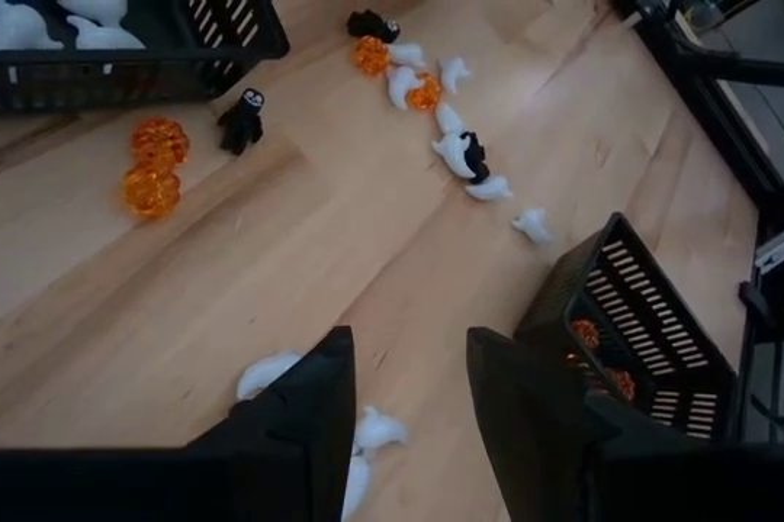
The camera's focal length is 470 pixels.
1. The tiny translucent orange pumpkin trinket at [370, 52]: how far in front of the fingers, along the direction the hand points?
About 0.228 metres
2. The white ghost at [264, 367]: how far in front of the fingers, along the direction the hand points?
About 0.078 metres
3. Work out how much the end effector should move sideways and vertically to point at the white ghost at [264, 367].
Left by 0.058 metres and down by 0.055 metres
4. what's the side-to-side gap from the fingers to the tiny translucent orange pumpkin trinket at [370, 52]
Left by 0.015 metres
